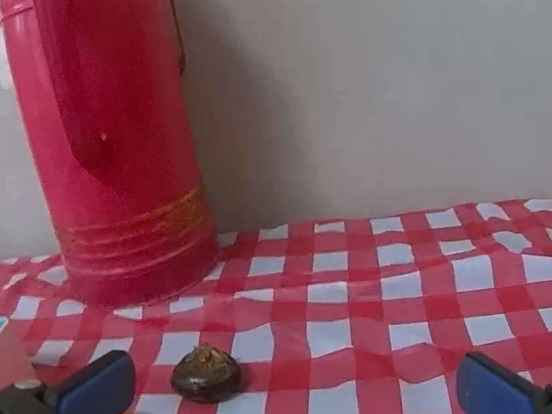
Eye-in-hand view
How far back from the lens is the dark fruit? Roughly is fine.

11 in.

check: width of the dark fruit < 2.8 in?

Yes.

